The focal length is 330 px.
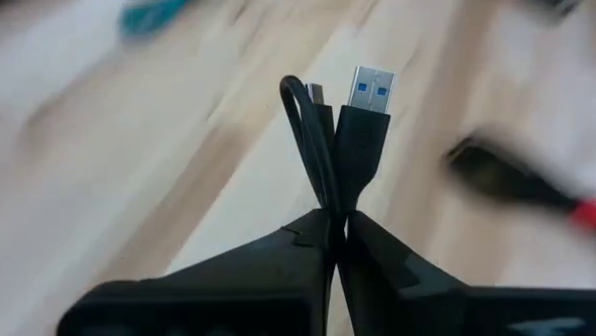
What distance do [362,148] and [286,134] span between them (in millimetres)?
128

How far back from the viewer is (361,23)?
0.303m

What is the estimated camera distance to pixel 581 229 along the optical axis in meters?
0.217

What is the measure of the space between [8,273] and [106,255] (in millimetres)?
45

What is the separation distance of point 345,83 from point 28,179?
0.723ft

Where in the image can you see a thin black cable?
(357, 136)

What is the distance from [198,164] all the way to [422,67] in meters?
0.206

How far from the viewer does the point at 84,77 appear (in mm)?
233

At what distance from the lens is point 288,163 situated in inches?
8.64

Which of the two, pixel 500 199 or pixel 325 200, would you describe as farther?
pixel 500 199

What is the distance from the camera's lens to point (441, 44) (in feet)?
0.993

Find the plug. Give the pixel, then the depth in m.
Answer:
(367,97), 0.112 m

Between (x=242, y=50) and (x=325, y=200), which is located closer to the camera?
(x=325, y=200)

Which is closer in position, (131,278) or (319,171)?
(319,171)

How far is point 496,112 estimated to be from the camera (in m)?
0.267

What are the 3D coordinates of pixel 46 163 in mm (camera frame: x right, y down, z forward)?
(-151, -2, 198)

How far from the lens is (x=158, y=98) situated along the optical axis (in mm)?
232

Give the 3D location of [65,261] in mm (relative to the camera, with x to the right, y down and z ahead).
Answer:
(-123, 50, 173)

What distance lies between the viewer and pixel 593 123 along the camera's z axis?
277 mm
